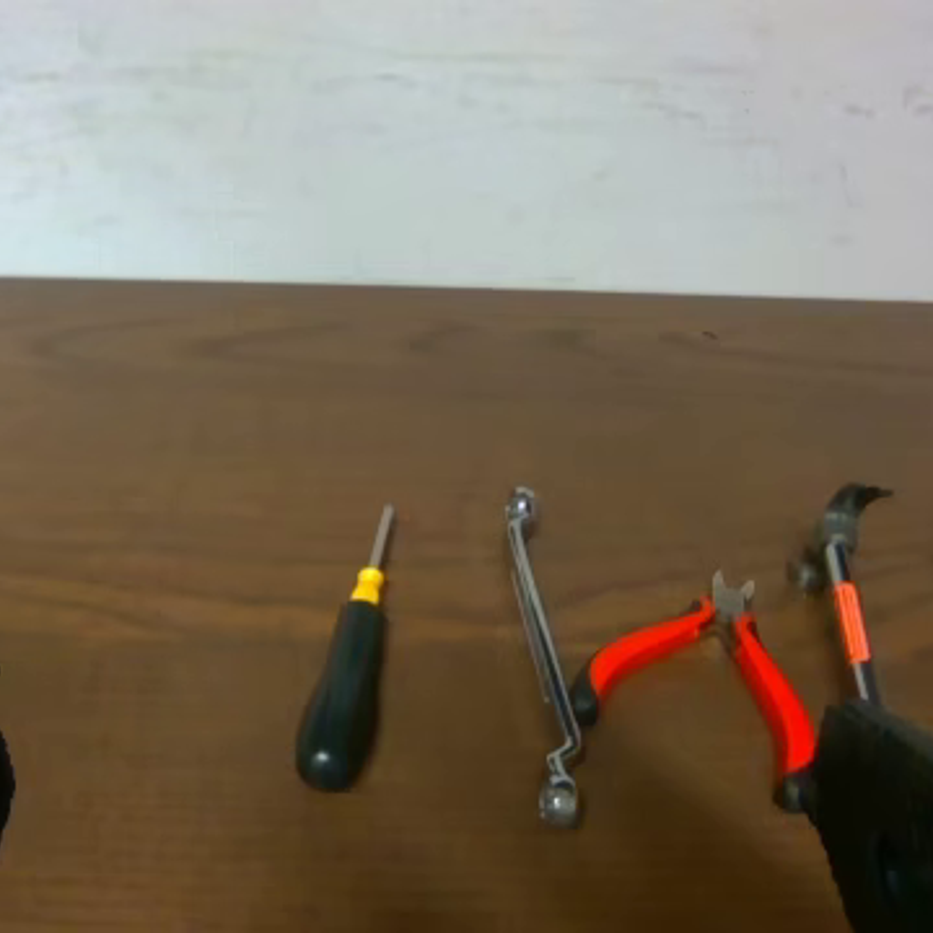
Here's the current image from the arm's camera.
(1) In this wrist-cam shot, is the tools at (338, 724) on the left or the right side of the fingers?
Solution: Looks like left.
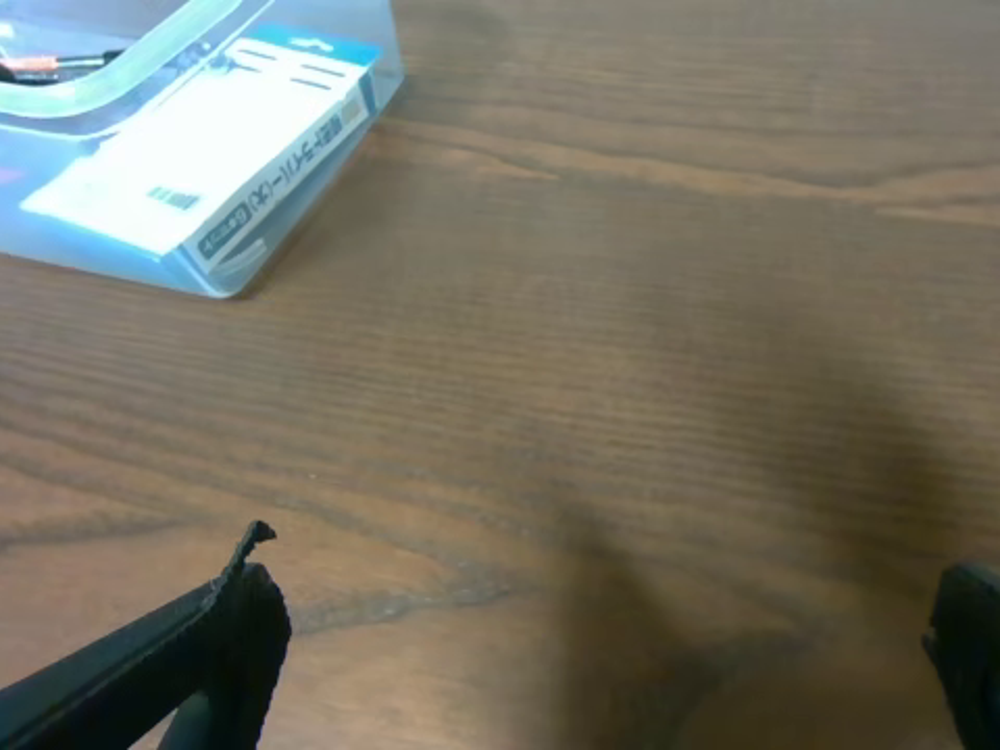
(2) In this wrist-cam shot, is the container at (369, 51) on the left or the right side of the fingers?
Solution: Looks like left.
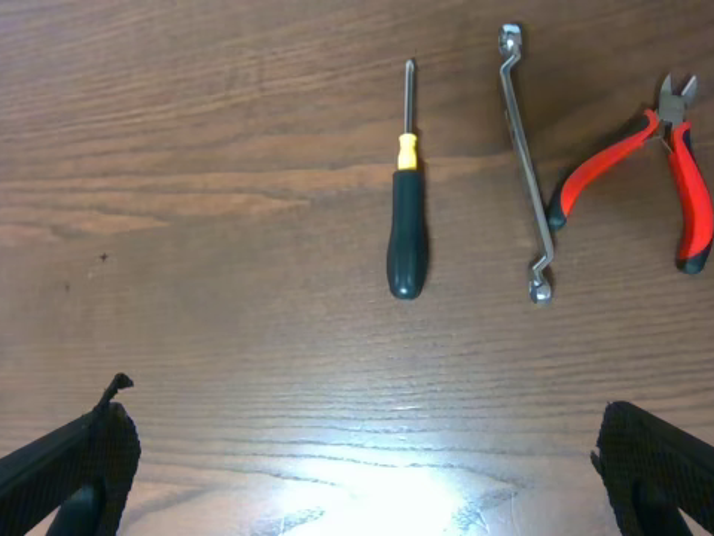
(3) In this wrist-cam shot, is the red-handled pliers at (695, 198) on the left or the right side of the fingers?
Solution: Looks like right.
